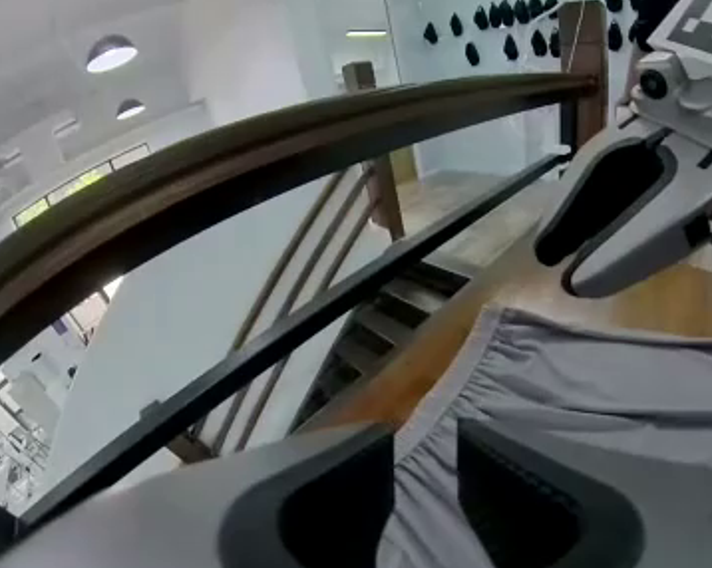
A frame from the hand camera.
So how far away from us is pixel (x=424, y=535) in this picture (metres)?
0.189
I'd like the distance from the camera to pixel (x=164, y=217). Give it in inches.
9.9
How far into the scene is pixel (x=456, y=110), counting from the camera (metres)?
0.398
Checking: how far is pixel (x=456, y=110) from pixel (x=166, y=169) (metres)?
0.388
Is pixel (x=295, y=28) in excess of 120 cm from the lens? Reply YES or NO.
YES
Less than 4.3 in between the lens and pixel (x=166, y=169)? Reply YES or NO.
NO
